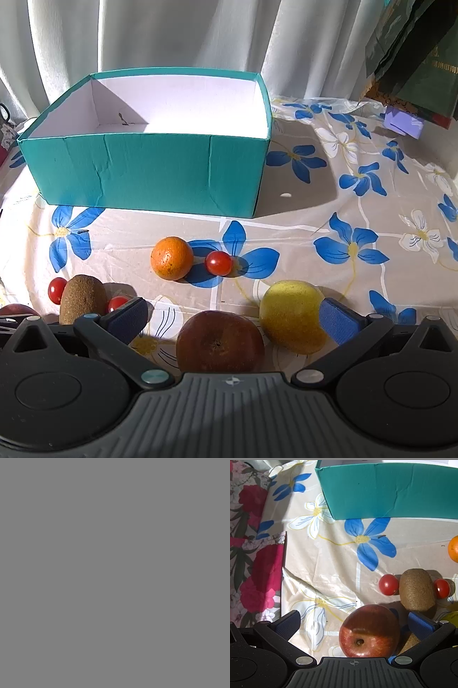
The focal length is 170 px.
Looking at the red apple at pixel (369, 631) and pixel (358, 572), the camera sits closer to the red apple at pixel (369, 631).
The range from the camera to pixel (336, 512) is 26.4 centimetres.
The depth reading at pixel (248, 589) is 26.5 centimetres.
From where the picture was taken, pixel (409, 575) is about 19.0 centimetres away.
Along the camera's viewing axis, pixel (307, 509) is 30.9 centimetres out.
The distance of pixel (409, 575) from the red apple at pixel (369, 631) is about 8.3 centimetres.
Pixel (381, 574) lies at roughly 23.1 centimetres from the camera.
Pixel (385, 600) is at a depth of 21.7 centimetres.
